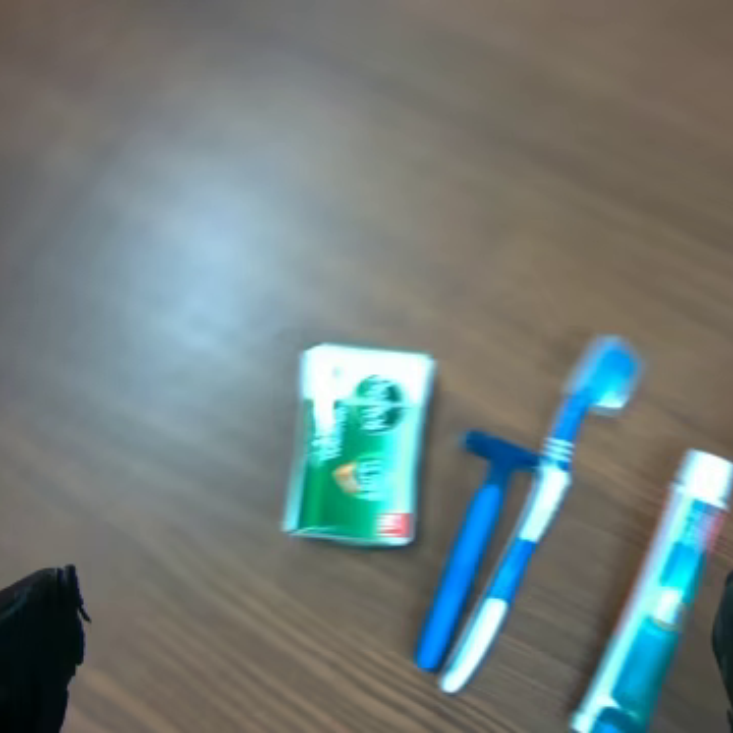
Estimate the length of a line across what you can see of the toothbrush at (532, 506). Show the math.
Actual size ≈ 16.7 cm
Opposite edges: (456, 643), (623, 345)
Apparent size = √((623 − 456)² + (643 − 345)²) = 342 px
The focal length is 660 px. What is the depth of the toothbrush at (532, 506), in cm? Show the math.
Depth = focal length × actual size / apparent size = 660 × 16.7 / 342 = 32.2 cm
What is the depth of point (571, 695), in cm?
31.4
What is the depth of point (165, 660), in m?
0.31
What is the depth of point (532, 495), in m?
0.33
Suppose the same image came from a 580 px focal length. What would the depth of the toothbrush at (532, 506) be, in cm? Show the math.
Depth = focal length × actual size / apparent size = 580 × 16.7 / 342 = 28.3 cm
